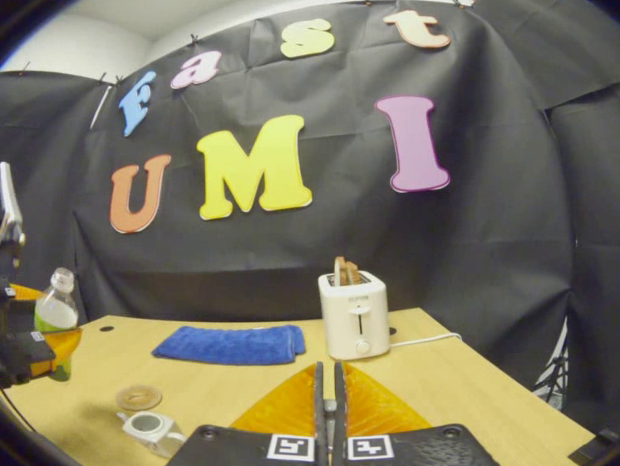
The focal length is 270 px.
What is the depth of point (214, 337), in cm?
66.0
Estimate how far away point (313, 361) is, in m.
0.52
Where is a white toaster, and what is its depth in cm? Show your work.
Location: (352, 303)
Opposite edges: (322, 318), (386, 313)
Size in the image = √((386 − 322)² + (318 − 313)²) = 64 px
True size ≈ 12.1 cm
Distance = focal length × true size / size in the image = 270 × 12.1 / 64 = 51.0 cm
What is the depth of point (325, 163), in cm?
69.4
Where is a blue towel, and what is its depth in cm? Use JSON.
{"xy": [272, 344], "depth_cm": 59.8}
